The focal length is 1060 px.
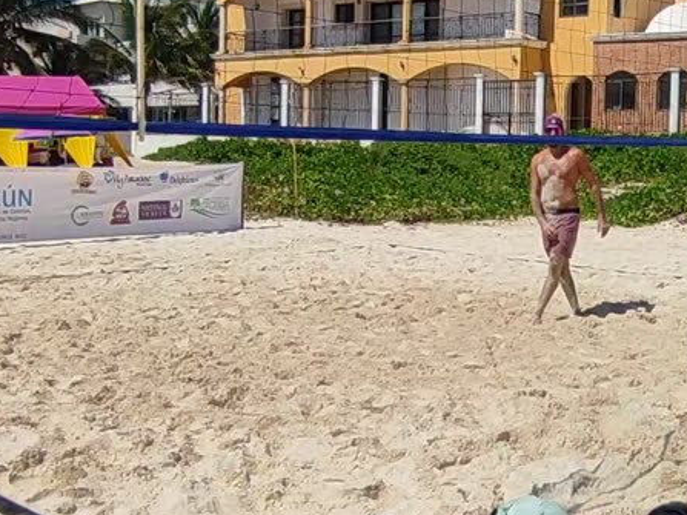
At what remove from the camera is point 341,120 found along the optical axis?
26.3m

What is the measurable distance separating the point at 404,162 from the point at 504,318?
10517 mm

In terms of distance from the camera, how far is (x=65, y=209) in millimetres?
10606

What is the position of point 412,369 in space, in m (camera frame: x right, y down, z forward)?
(0.33, 0.51, 4.87)

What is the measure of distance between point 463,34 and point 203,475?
2095 cm

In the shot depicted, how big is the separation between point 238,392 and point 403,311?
2.00 metres

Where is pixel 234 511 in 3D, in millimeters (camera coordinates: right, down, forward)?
(-303, 746, 3275)

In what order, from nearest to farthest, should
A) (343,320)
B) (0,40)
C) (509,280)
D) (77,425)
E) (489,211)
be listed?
(77,425) → (343,320) → (509,280) → (489,211) → (0,40)

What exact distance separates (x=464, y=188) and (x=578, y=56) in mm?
9751

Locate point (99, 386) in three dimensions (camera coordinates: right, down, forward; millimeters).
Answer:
(-989, 538, 4765)

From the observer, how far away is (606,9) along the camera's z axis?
22.2 meters

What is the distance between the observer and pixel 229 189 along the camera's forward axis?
38.4 feet

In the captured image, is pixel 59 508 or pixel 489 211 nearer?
pixel 59 508

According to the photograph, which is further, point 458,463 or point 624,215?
point 624,215

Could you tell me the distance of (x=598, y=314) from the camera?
6.22 m

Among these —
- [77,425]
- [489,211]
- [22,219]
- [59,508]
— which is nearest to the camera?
[59,508]

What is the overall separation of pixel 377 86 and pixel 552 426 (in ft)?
66.1

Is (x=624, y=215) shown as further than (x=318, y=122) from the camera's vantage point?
No

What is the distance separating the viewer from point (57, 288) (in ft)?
24.9

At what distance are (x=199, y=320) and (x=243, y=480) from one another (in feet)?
9.20

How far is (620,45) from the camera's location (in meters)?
20.8

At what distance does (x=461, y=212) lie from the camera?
495 inches

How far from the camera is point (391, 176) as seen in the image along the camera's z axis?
1498 cm
